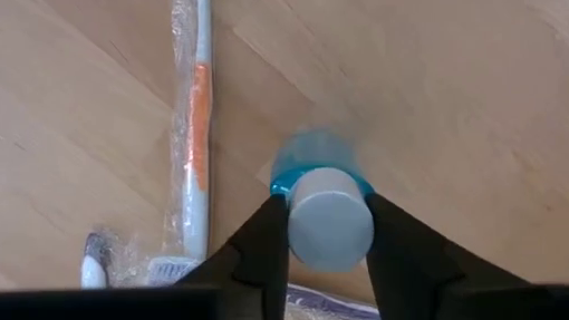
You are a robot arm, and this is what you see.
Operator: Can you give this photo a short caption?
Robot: A robot gripper reaches for a capped item on a wooden surface, with packaged things lying nearby.
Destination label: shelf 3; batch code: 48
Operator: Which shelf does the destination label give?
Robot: The destination label gives shelf 3.
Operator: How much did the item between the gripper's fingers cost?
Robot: Can't tell from the photo.
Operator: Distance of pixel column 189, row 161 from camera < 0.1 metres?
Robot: no
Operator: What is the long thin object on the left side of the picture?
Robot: It looks like a toothbrush in clear plastic wrapping.
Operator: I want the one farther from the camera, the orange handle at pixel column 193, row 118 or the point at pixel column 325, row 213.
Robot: the orange handle
